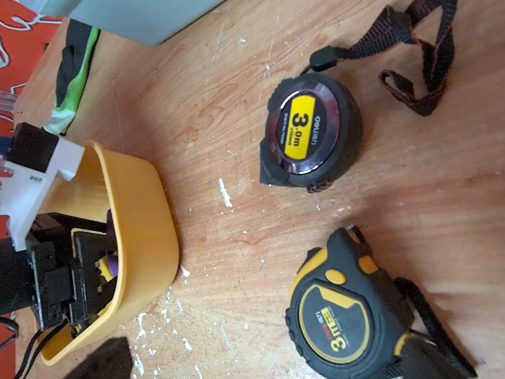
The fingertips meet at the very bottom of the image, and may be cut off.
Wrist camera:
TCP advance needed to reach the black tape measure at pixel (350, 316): 3.7 centimetres.
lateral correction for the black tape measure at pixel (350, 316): Right.
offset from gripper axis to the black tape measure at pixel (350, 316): Right 3.9 centimetres and down 2.3 centimetres.
